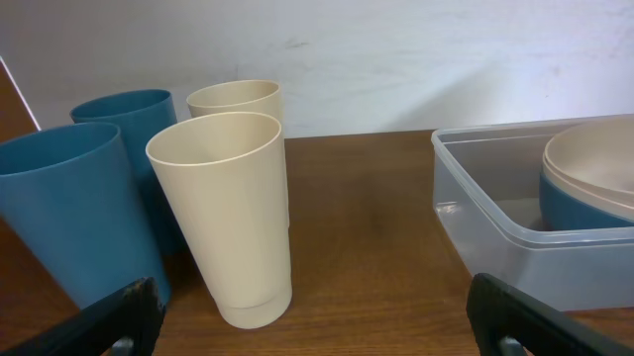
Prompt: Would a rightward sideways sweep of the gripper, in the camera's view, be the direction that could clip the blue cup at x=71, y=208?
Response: no

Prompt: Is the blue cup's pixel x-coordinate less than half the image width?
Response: yes

